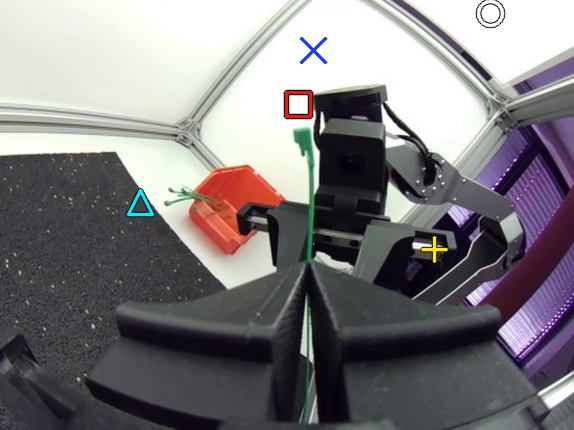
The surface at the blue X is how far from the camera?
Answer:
Seen from the camera, the surface at the blue X lies at a depth of 71.1 cm.
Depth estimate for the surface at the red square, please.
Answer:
The camera is separated from the surface at the red square by 75.6 cm.
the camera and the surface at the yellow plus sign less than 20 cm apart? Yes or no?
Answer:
Yes
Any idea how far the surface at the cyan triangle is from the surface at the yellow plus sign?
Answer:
As the crow flies, the surface at the cyan triangle to the surface at the yellow plus sign is 48.0 cm.
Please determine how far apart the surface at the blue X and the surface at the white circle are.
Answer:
The 3D distance between the surface at the blue X and the surface at the white circle comes to 52.6 cm.
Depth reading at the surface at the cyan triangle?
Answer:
The estimated depth of the surface at the cyan triangle from the camera is 45.9 cm.
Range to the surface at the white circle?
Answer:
The estimated depth of the surface at the white circle from the camera is 33.5 cm.
